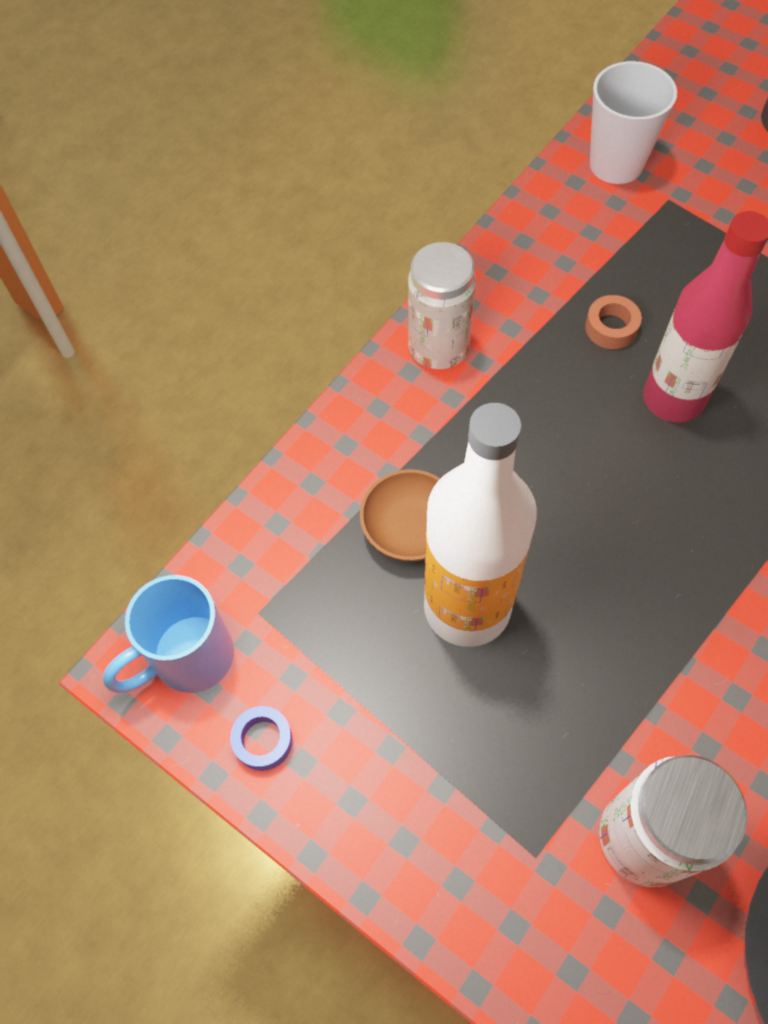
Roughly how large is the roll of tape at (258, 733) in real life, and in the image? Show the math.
True size ~ 5.1 cm
Endpoints: (244, 712), (279, 764)
Apparent size = sqrt((279 - 244)**2 + (764 - 712)**2) = 63 px
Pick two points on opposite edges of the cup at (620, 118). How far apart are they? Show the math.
True size ~ 7.4 cm
Endpoints: (593, 106), (657, 136)
Apparent size = sqrt((657 - 593)**2 + (136 - 106)**2) = 71 px
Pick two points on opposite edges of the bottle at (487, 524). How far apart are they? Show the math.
True size ~ 7.3 cm
Endpoints: (427, 522), (534, 527)
Apparent size = sqrt((534 - 427)**2 + (527 - 522)**2) = 107 px
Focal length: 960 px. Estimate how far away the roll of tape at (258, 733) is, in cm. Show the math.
Depth = focal length * true size / apparent size = 960 * 5.1 / 63 = 77.7 cm
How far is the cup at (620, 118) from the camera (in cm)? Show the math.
Depth = focal length * true size / apparent size = 960 * 7.4 / 71 = 100.1 cm
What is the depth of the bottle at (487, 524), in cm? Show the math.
Depth = focal length * true size / apparent size = 960 * 7.3 / 107 = 65.5 cm
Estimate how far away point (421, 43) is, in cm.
247.9
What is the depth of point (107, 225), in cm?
223.1
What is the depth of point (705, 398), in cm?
88.3
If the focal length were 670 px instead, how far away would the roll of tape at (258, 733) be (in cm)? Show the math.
Depth = focal length * true size / apparent size = 670 * 5.1 / 63 = 54.2 cm
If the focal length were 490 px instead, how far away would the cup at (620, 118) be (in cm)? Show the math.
Depth = focal length * true size / apparent size = 490 * 7.4 / 71 = 51.1 cm
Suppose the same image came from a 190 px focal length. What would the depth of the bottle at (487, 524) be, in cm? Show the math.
Depth = focal length * true size / apparent size = 190 * 7.3 / 107 = 13.0 cm
